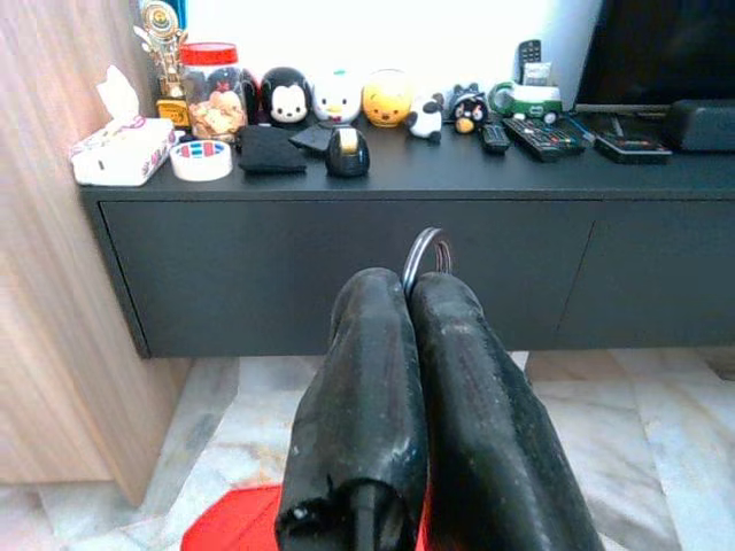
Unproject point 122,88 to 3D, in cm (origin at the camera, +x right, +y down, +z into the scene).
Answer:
(-34.9, -26.1, 67.0)

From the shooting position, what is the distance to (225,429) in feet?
3.283

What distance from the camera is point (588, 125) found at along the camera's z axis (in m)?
0.918

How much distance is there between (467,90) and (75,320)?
2.757ft

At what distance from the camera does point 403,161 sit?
0.787m

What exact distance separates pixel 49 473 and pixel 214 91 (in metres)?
0.702

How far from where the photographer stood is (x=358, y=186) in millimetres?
706

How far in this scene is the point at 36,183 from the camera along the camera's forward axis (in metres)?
0.580

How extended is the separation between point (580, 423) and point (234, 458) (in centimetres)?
75.4

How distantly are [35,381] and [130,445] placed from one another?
0.231m

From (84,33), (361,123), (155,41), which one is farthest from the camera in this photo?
(361,123)

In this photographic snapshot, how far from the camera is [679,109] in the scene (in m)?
0.841

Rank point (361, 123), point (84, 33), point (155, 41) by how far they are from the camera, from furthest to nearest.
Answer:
point (361, 123) > point (155, 41) > point (84, 33)

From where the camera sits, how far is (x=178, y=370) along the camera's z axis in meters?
1.030

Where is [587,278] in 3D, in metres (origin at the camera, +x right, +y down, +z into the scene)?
(0.388, 0.016, 0.803)

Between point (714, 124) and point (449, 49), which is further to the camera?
point (449, 49)

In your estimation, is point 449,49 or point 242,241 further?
point 449,49

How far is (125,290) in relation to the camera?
29.90 inches

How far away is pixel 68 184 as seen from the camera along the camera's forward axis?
644 millimetres

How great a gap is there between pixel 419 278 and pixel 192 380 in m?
1.136

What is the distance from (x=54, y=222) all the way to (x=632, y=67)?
3.229 feet

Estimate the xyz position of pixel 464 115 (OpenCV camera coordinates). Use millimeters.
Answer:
(196, -301, 904)
